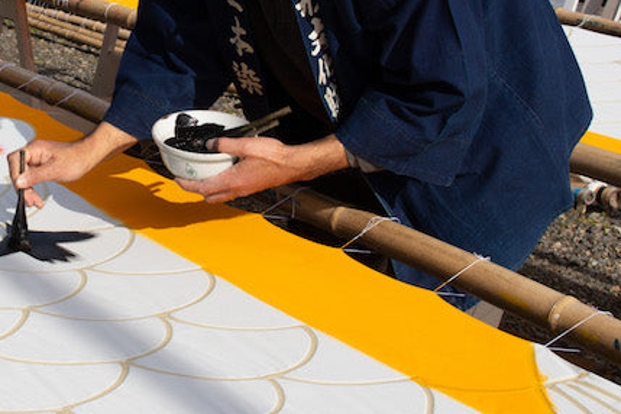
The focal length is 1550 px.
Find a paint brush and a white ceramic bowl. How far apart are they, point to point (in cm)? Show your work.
Paint brush: at (20, 216), depth ≈ 212.2 cm
White ceramic bowl: at (190, 158), depth ≈ 198.4 cm
Difference in the image plane ≈ 23.7 cm
Depth difference = 212.2 − 198.4 = 13.8 cm
Straight-line distance = √(difference in the image plane² + depth difference²) = √(23.7² + 13.8²) = 27.4 cm
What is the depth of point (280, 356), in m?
1.868
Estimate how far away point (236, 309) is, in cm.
197.7
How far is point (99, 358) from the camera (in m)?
1.864
